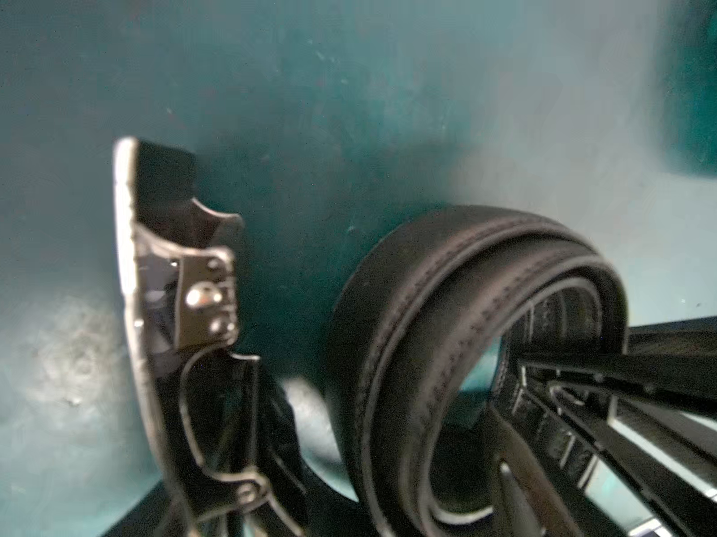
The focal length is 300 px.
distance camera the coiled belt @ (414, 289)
74 millimetres

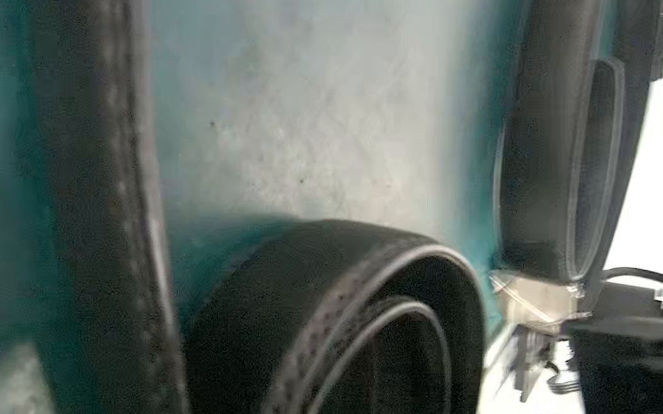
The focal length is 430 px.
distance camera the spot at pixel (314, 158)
125 millimetres

